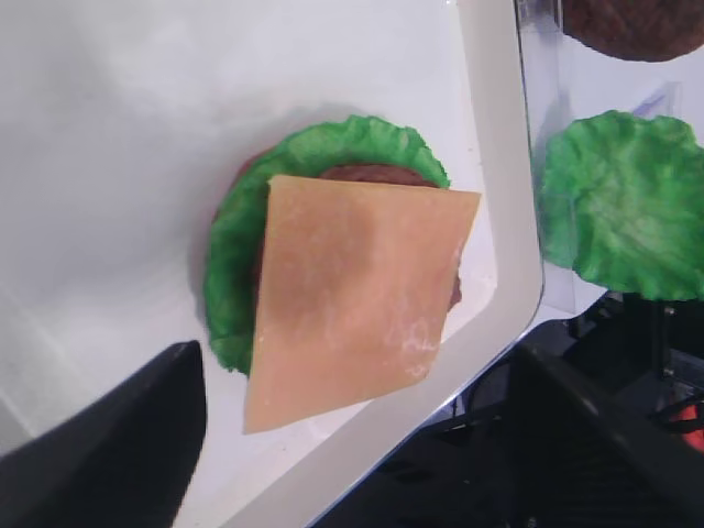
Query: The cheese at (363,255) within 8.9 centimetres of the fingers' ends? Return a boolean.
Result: True
